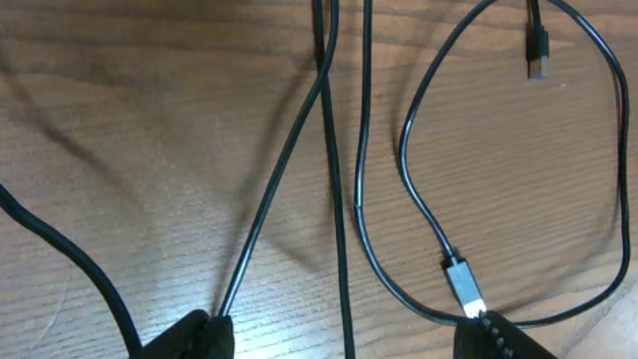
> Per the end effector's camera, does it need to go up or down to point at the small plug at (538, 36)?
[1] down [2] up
[2]
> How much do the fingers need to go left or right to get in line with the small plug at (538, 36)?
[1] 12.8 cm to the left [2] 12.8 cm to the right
[2]
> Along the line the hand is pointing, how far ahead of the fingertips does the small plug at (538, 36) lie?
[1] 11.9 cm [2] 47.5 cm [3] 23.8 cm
[3]
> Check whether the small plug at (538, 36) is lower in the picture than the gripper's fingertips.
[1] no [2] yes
[1]
